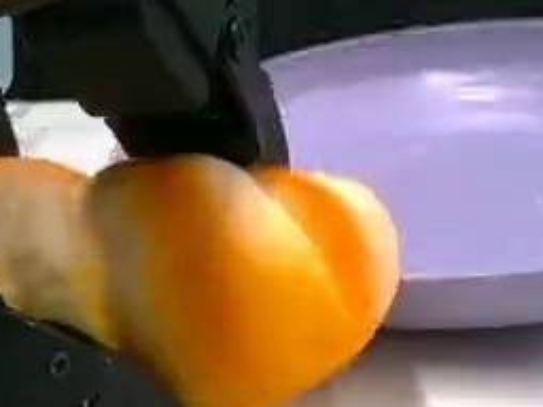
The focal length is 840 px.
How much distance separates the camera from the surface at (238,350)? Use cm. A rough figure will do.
approximately 14cm
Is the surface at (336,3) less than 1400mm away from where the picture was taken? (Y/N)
Y
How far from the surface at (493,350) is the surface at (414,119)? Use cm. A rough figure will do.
approximately 16cm
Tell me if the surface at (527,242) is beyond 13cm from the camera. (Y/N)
Y
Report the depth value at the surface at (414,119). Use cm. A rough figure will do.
approximately 34cm
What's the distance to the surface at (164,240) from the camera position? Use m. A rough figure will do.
approximately 0.13m
